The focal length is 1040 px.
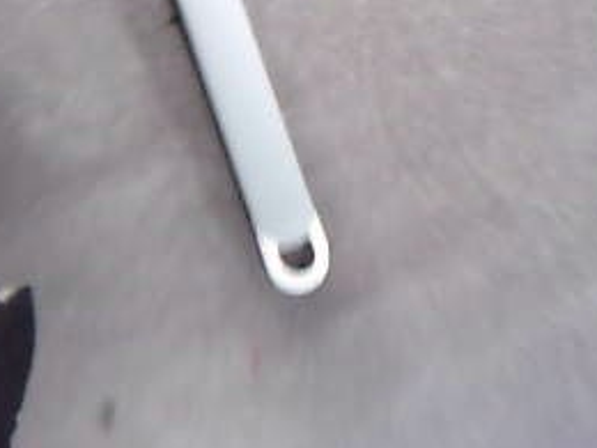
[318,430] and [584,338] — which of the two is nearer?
[318,430]

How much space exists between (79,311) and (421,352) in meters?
0.102

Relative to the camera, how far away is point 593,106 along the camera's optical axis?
366 millimetres

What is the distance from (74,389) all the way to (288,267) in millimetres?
69

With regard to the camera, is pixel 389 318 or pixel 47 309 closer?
pixel 47 309

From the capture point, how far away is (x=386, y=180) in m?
0.338

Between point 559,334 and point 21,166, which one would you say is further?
point 559,334

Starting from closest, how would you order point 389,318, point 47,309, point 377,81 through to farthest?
point 47,309, point 389,318, point 377,81

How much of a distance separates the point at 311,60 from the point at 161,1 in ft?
0.171

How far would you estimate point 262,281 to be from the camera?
319mm

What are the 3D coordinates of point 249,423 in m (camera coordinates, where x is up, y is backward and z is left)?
(-0.056, -0.306, 0.013)

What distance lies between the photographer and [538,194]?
35.0 centimetres

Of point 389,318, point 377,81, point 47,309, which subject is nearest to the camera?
point 47,309

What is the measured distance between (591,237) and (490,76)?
0.215 feet

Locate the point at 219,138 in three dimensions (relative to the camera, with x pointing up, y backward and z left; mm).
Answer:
(27, -328, 25)

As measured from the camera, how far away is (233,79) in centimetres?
31.7

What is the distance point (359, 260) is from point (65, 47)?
113 mm

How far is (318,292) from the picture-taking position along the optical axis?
12.67 inches

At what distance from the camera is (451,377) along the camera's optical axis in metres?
0.324

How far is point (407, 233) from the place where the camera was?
1.096 ft

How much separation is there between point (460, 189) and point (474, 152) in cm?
1.5

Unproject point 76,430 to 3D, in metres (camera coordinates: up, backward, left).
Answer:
(-0.055, -0.295, 0.059)

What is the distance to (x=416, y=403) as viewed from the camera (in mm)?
319
